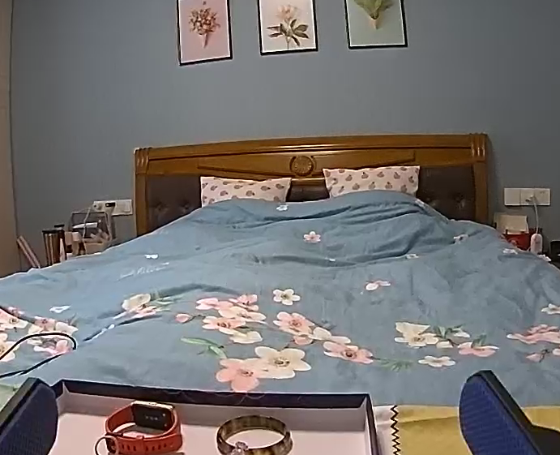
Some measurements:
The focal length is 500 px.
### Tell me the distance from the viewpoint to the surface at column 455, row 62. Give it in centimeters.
Looks like 231.5 cm.

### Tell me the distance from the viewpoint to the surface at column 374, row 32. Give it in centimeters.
Looks like 237.5 cm.

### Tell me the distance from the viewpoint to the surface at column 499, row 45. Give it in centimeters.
Looks like 225.5 cm.

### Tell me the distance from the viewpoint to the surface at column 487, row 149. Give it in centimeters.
Looks like 229.0 cm.

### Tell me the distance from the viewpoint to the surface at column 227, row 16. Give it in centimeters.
Looks like 250.7 cm.

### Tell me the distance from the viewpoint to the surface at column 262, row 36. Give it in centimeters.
Looks like 248.3 cm.

